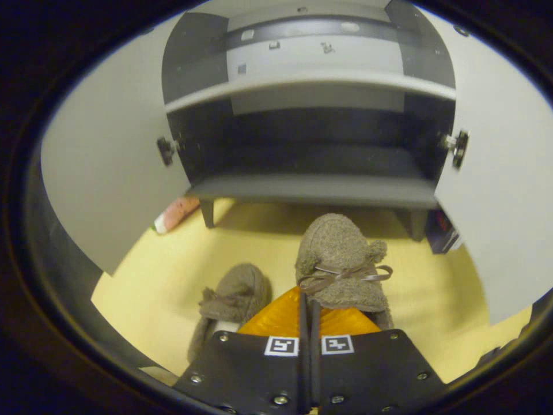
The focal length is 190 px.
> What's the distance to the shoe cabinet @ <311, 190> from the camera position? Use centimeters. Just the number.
27
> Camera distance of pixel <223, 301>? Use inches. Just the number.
8
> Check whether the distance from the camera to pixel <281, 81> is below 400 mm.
Yes.
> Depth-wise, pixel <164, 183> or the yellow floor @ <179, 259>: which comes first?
pixel <164, 183>
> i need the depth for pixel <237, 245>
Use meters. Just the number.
0.36
